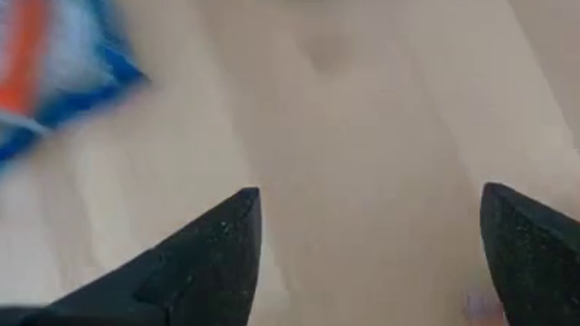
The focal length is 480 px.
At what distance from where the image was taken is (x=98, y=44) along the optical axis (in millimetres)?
244

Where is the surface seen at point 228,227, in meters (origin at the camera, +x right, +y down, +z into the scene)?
(-0.010, 0.011, 0.083)

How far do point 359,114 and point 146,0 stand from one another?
0.138 metres

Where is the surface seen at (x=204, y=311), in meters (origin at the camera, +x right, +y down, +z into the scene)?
(-0.012, 0.021, 0.069)

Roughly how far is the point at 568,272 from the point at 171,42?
231 mm

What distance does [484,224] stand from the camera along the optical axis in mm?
103

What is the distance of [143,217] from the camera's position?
0.835 feet

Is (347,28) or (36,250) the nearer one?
(347,28)

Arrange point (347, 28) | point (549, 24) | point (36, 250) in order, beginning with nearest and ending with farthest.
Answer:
1. point (549, 24)
2. point (347, 28)
3. point (36, 250)

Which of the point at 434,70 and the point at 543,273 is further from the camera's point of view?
the point at 434,70

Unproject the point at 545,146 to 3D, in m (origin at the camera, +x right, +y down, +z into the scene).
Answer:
(0.110, -0.007, 0.198)

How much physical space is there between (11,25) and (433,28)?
19.3 centimetres

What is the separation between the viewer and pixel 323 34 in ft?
0.766

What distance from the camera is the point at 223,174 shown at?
0.243m

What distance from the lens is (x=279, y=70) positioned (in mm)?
239

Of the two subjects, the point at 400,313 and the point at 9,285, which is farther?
the point at 9,285

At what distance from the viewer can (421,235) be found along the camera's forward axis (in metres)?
0.211

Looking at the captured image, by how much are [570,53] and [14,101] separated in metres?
0.249

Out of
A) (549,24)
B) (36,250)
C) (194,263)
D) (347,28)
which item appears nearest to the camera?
(194,263)

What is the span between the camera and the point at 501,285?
95 millimetres

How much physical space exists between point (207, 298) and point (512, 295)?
0.059m

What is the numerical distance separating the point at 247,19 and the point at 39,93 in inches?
4.18

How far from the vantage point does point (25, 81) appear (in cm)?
22.6
